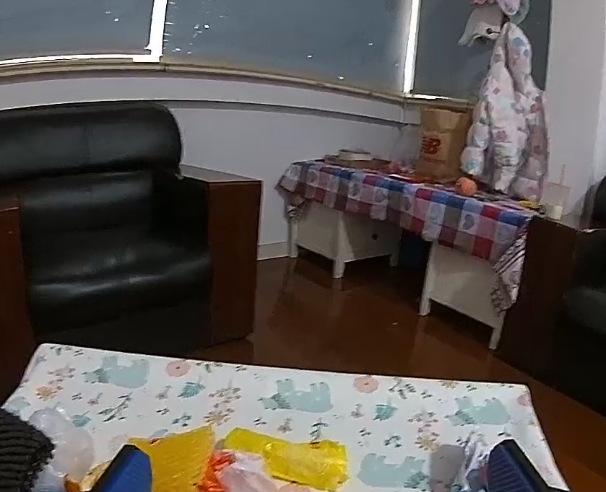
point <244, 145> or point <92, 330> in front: Point <92, 330>.
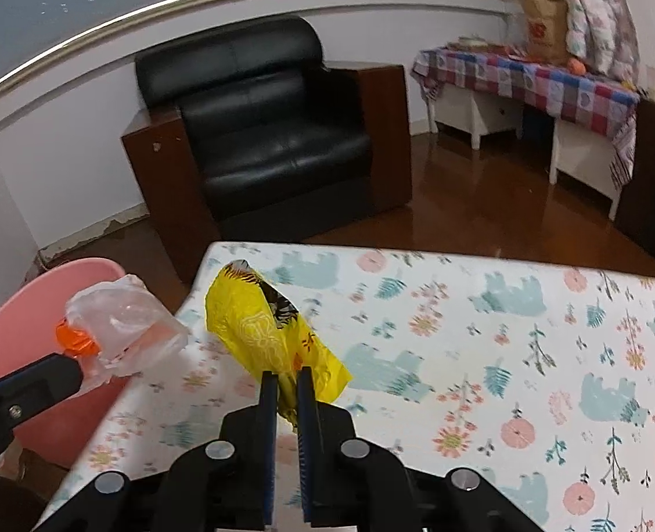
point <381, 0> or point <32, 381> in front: Point <32, 381>.
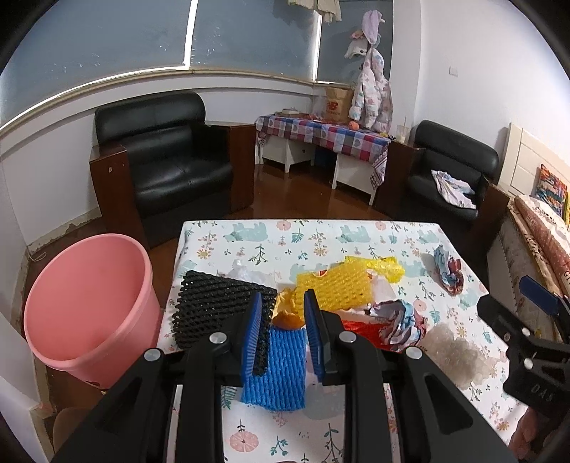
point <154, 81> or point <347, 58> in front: Point <154, 81>.
